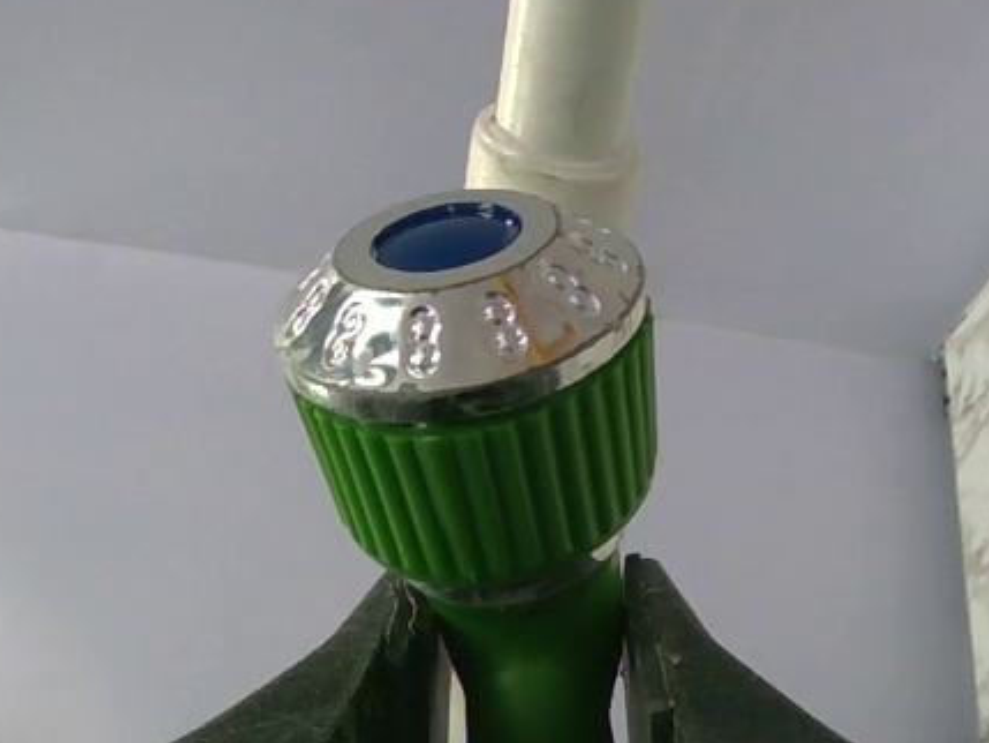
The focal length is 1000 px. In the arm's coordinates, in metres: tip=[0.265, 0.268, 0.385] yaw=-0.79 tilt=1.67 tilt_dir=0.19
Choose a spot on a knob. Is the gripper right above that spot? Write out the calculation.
Knob: pixel (469, 301)
Spot straight below the gripper: right of the picture
Offset right in the picture ~ 0.045 m (measured in the arm's xy plane; from this camera angle, the point appears left of the landing spot)
Offset up in the picture ~ -0.044 m
Picture right, in the arm's axes = (cos(yaw), sin(yaw)) = (cos(-0.79), sin(-0.79)) = (0.704, -0.710)
Picture up, in the arm's axes = (-sin(yaw), cos(yaw)) = (0.710, 0.704)
Move = offset right * picture right + offset up * picture up = 0.045 * (0.704, -0.710) + (-0.044) * (0.710, 0.704) = (0.000, -0.063) m
Target = tip + move = (0.265, 0.268) + (0.000, -0.063) = (0.265, 0.205) m
Distance to move = sqrt(0.000**2 + (-0.063)**2) = 0.063 m
Lined up (within 0.02 m)? 0.063 >= 0.02, so no
